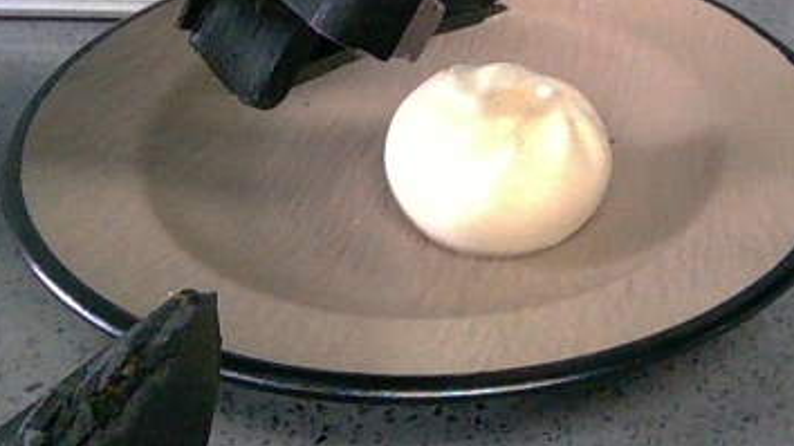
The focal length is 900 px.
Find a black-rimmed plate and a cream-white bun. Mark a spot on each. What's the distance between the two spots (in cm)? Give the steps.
Black-rimmed plate: pixel (714, 128), depth: about 26.1 cm
Cream-white bun: pixel (499, 158), depth: about 21.0 cm
Offset in the image plane: about 6.4 cm
Depth offset = 26.1 - 21.0 = 5.1 cm
Straight-line distance = sqrt(offset in the image plane^2 + depth offset^2) = sqrt(6.4^2 + 5.1^2) = 8.2 cm
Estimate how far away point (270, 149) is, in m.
0.270
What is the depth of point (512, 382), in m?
0.160
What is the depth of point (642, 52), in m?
0.299
